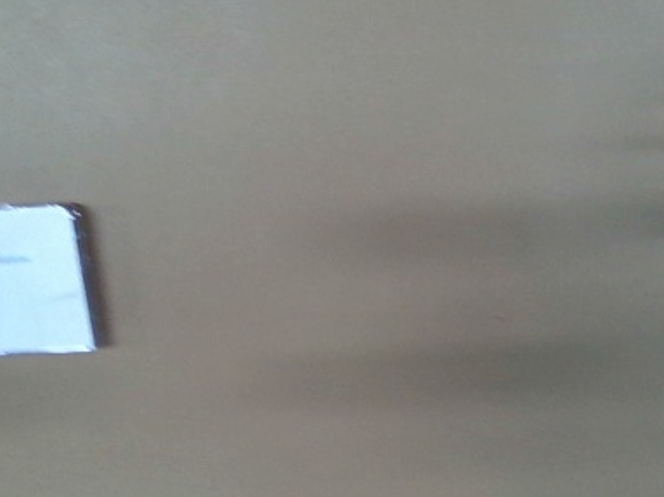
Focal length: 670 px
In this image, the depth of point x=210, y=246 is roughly 38.7cm.
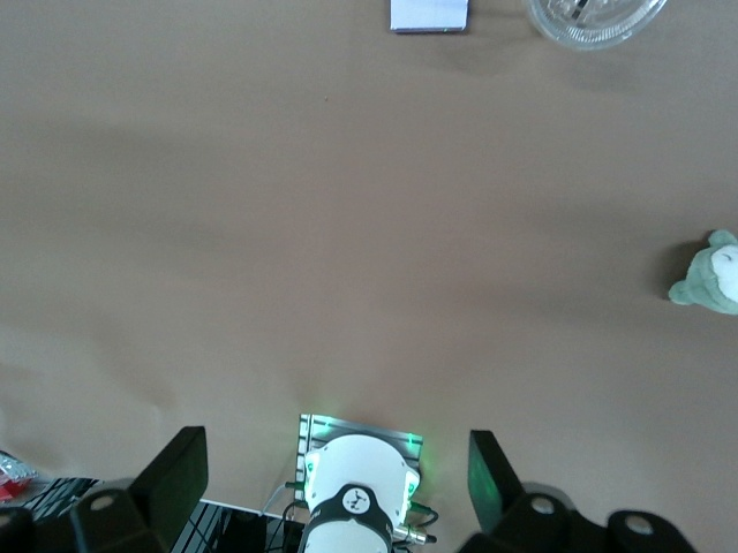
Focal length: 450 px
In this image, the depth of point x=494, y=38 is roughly 44.5cm.
